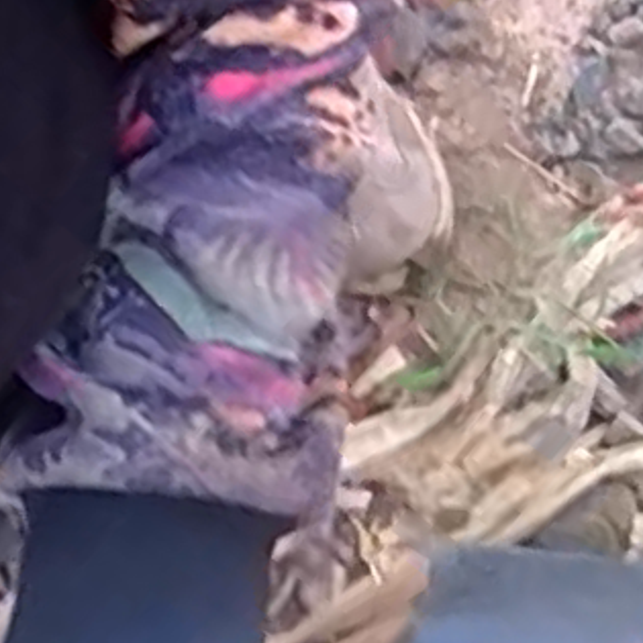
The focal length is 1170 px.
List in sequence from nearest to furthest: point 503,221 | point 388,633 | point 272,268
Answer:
1. point 272,268
2. point 388,633
3. point 503,221

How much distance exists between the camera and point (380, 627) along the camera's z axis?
0.45 metres

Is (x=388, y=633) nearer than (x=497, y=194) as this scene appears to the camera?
Yes

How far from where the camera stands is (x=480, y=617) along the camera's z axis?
38.4 cm

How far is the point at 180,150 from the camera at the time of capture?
26.9 cm

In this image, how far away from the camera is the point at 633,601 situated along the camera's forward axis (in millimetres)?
392

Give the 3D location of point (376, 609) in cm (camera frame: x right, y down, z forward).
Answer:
(2.2, 11.1, 45.1)

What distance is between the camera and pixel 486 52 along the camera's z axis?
0.56 meters

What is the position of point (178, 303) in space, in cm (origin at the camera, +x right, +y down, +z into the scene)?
(-3.1, -0.4, 26.6)

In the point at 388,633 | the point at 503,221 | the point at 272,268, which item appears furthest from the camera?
the point at 503,221

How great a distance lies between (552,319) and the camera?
488 mm

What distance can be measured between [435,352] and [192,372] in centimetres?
24.0

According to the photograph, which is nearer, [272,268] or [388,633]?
[272,268]

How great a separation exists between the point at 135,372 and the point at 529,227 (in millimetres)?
292

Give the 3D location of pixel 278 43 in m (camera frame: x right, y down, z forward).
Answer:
(-0.010, -0.065, 0.276)

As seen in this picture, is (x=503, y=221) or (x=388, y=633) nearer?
(x=388, y=633)

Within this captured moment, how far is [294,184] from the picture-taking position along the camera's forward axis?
279 mm

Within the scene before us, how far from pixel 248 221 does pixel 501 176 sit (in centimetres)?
28.4

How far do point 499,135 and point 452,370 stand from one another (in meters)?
0.12

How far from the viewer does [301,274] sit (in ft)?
0.93

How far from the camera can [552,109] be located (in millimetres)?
550

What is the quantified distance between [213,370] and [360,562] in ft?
0.73

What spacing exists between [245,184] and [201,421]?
2.25 inches
